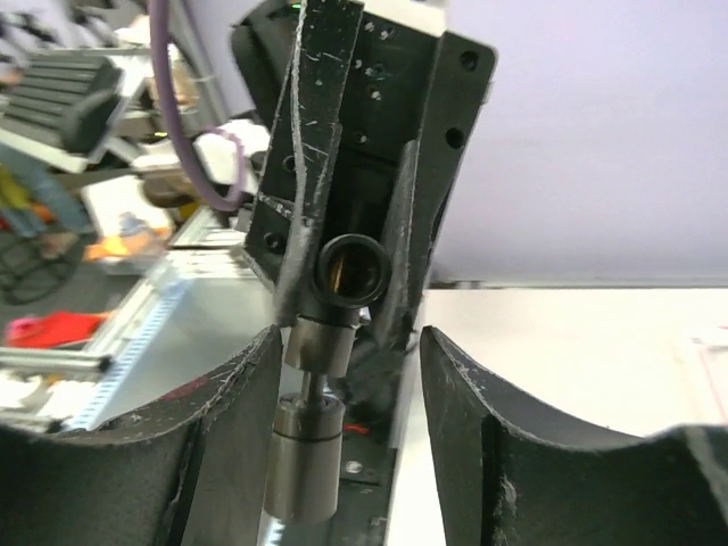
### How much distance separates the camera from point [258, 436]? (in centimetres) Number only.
10.9

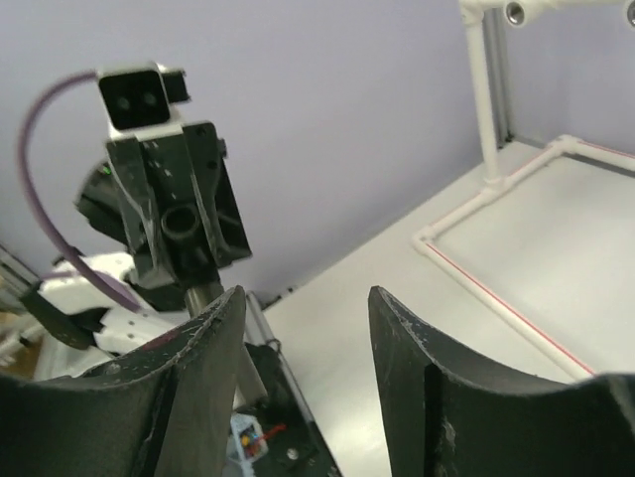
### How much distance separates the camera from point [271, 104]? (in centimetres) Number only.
71.7

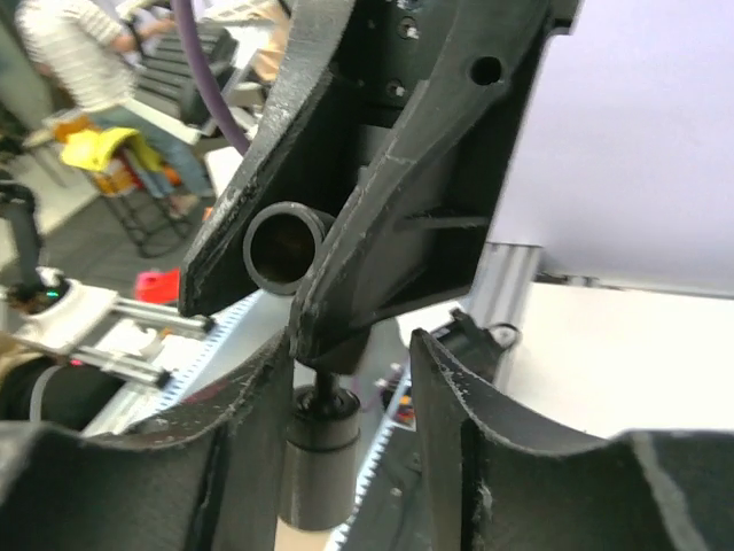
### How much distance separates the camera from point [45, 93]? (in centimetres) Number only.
304.2

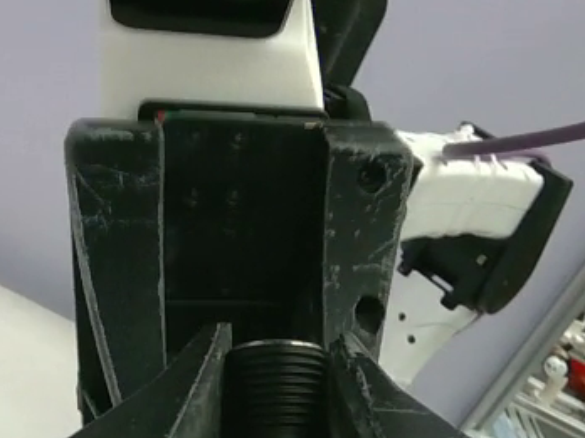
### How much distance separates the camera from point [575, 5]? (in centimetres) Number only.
75.7

